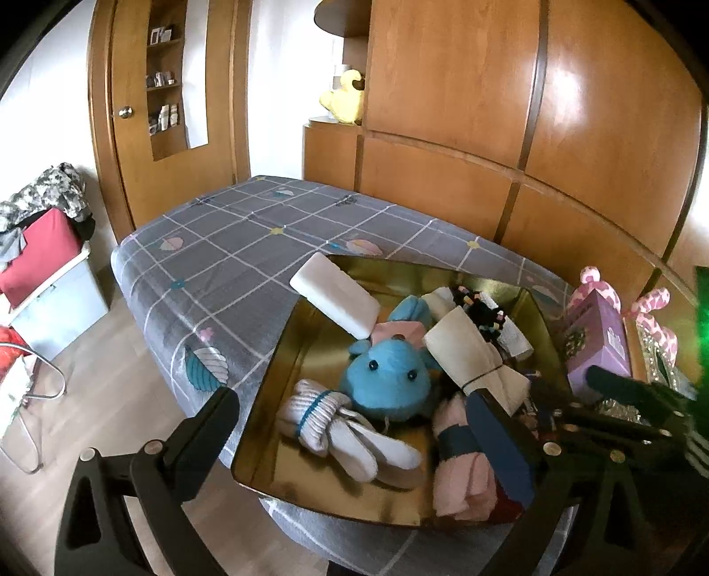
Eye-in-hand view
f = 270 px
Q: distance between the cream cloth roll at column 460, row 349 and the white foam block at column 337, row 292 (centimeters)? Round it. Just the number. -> 13
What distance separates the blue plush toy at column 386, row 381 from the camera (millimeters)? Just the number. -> 199
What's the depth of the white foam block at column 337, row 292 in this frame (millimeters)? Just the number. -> 275
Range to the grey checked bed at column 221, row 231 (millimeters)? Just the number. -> 478
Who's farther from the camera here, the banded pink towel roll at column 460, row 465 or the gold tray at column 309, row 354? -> gold tray
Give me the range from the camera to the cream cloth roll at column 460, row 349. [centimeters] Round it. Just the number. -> 21
